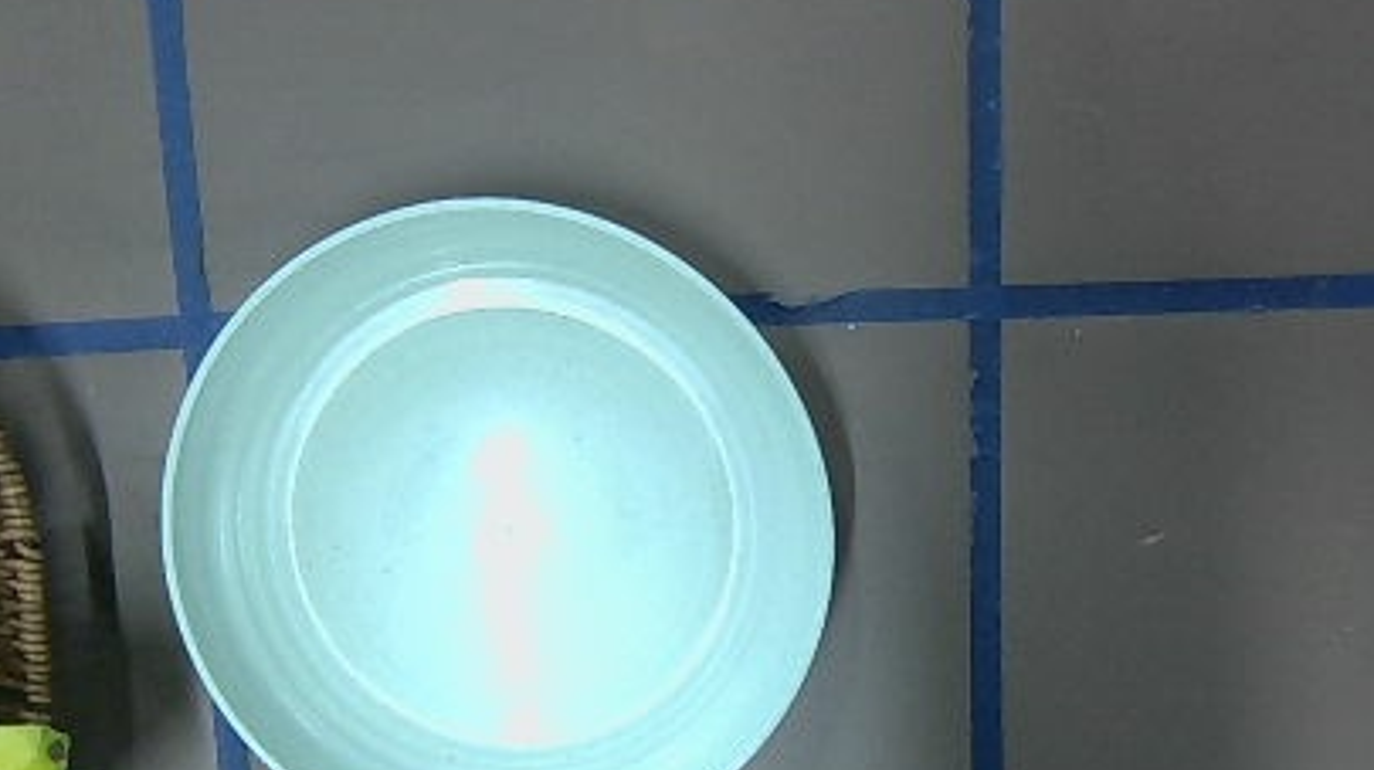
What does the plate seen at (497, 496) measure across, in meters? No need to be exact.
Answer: 0.20 m
